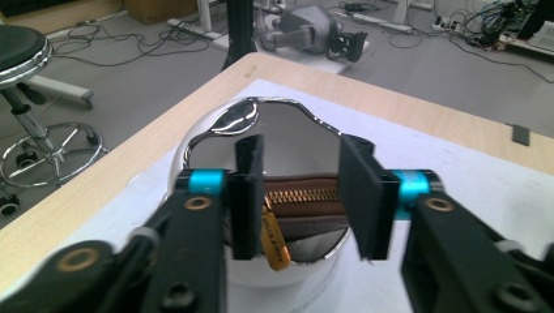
How much more remote from the camera is pixel <131, 106> than pixel <254, 230> in centimetres? Answer in JSON.
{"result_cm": 129.0}
Say how much deeper pixel <213, 61> sits than pixel <17, 227>. Use centimetres. Answer in JSON.
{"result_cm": 145.7}
Distance from camera: which is greater, the brown zip pouch located at <307, 196> or pixel <315, 74>? Answer in JSON.
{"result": "pixel <315, 74>"}
Determine whether pixel <463, 21> is positioned at a distance of less than 90 cm from the camera. Answer in JSON.
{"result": false}
Where along the depth axis is pixel <533, 240>, counting from the camera in centimetres? Answer in JSON.
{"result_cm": 26.6}
